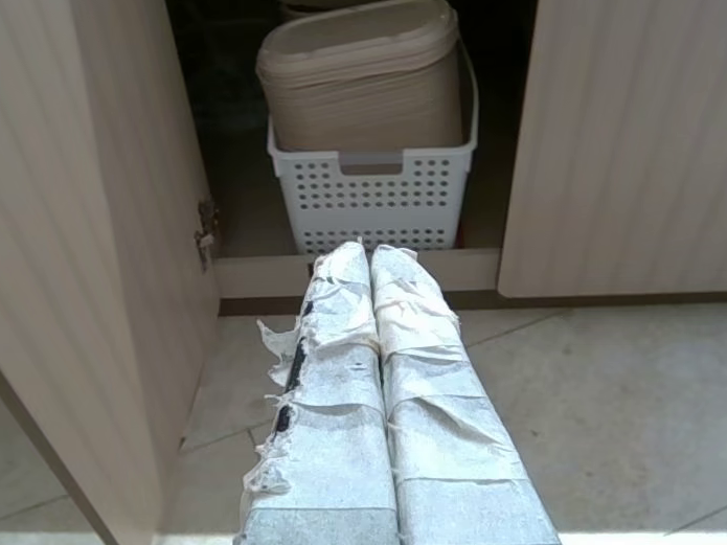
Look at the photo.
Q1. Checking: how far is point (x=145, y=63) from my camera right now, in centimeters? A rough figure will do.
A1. 68

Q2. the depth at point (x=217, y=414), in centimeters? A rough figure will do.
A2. 88

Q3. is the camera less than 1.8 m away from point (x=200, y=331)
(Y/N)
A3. Y

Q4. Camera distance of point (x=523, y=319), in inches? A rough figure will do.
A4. 39

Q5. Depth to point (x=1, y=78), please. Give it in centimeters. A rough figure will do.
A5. 45

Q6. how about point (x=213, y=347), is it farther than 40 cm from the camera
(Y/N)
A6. Y

